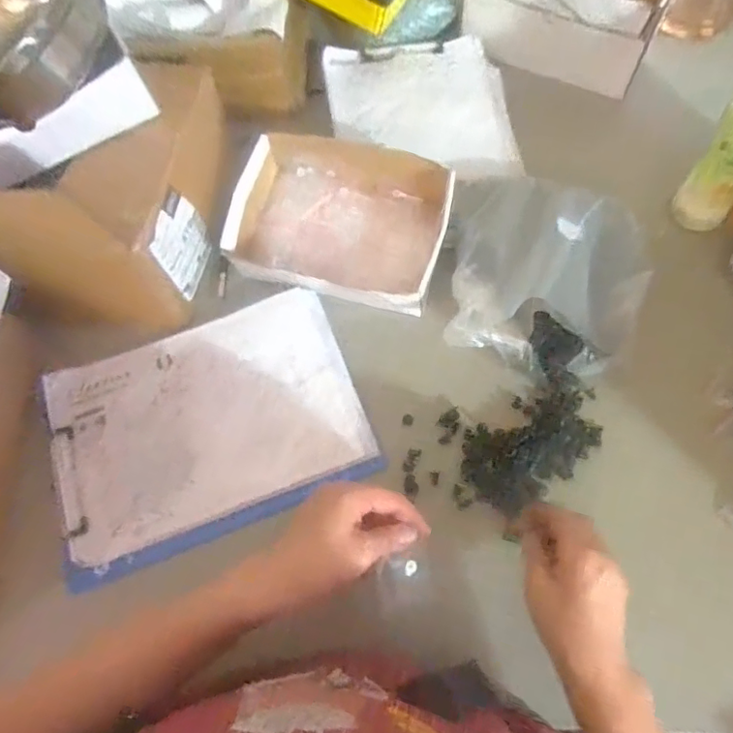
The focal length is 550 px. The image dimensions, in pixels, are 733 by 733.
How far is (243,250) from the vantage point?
2.181 feet

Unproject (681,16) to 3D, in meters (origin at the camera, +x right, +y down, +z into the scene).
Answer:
(0.474, -0.526, 0.816)

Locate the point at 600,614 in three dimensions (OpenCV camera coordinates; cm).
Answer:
(16.6, 17.6, 37.7)

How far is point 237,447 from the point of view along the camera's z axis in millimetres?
565

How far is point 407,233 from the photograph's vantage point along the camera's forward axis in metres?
0.64

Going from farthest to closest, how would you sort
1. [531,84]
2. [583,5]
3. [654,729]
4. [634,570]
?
[531,84]
[583,5]
[634,570]
[654,729]

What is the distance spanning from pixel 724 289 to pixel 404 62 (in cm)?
50.1

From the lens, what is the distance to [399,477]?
541mm

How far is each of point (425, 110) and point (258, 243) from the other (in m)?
0.29

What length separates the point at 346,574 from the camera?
39.9 cm

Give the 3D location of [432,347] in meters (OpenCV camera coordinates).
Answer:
(0.072, -0.021, 0.594)

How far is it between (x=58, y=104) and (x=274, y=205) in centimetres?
22.9

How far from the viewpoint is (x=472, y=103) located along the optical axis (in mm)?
721

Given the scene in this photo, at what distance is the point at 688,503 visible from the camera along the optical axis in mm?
511

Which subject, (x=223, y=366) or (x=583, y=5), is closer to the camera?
(x=223, y=366)

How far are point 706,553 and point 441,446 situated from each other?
0.861 ft

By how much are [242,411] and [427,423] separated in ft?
0.63

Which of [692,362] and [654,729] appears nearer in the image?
[654,729]

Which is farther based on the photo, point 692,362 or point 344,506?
point 692,362

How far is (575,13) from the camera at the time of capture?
0.69m

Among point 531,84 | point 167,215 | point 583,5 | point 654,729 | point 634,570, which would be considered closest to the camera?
point 654,729

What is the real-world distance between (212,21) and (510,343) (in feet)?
1.75

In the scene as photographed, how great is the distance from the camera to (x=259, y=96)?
0.72 metres
